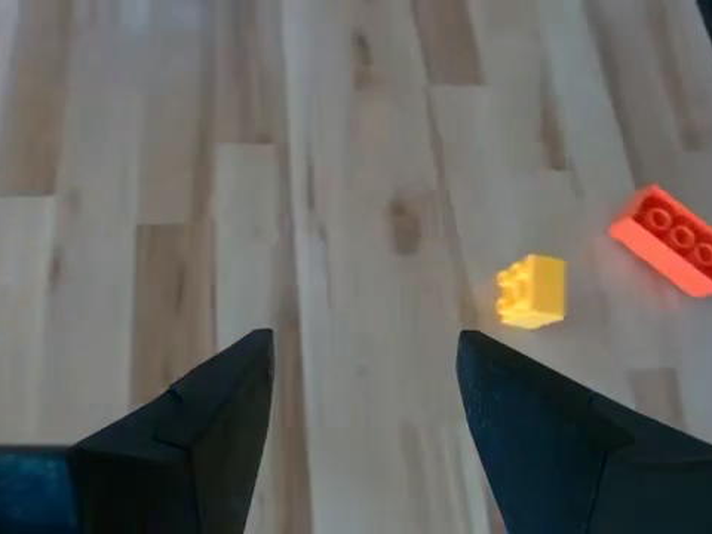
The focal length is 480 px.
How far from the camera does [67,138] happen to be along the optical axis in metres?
0.267

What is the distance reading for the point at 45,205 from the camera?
9.99 inches

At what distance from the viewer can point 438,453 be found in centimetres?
24.9

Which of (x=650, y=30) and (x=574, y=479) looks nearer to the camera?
(x=574, y=479)

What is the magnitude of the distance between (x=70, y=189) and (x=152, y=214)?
0.048 m

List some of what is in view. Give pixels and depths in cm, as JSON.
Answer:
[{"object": "yellow block", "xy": [533, 289], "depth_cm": 24.9}, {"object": "orange block", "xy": [675, 242], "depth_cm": 28.2}]

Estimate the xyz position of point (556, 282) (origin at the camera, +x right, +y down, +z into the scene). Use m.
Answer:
(0.103, 0.008, 0.253)

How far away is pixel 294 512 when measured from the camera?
0.753 feet

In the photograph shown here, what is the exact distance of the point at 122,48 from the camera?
0.954 feet

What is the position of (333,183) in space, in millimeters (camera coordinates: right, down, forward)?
(-14, -50, 286)

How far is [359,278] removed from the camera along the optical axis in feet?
0.887

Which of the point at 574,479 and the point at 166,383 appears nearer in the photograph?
the point at 574,479

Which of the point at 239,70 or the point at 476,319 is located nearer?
the point at 476,319

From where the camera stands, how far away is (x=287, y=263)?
0.873ft

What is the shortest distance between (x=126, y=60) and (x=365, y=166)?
16.2 centimetres

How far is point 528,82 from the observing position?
33.1cm

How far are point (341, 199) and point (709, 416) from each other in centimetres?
24.3

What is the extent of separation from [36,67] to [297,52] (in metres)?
0.159
